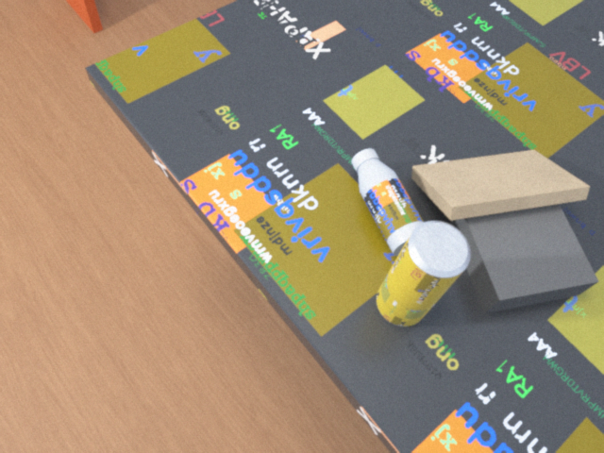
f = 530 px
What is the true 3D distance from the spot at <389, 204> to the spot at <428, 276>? 146 millimetres
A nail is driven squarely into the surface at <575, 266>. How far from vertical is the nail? 0°
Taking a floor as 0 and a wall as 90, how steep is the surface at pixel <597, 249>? 0°
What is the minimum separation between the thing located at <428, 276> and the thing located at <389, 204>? 24 millimetres
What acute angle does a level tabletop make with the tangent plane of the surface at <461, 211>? 60°
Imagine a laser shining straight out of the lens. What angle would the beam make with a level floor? 61°
